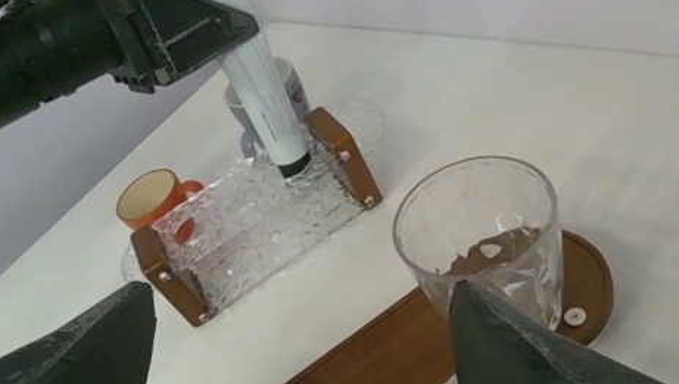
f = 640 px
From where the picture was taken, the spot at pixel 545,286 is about 0.322 metres away.
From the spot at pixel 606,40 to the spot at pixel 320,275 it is 0.315 metres.
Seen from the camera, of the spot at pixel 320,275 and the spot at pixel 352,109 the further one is the spot at pixel 352,109.
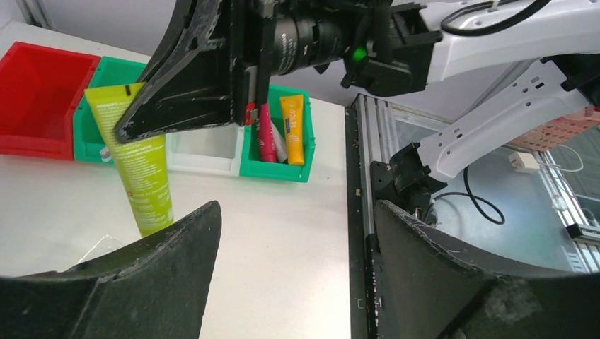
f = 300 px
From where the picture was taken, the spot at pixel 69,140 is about 0.438 metres away.
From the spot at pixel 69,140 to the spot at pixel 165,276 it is 0.465 metres.
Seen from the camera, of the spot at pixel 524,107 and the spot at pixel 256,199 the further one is the spot at pixel 256,199.
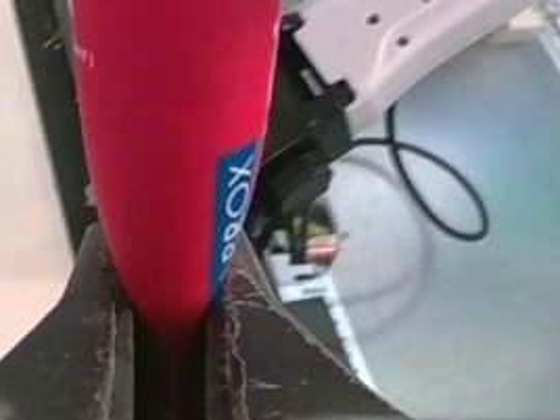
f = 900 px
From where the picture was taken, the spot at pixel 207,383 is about 0.084 metres away.
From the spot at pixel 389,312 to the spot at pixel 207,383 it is 0.531 metres.
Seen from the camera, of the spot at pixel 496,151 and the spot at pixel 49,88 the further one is the spot at pixel 496,151.
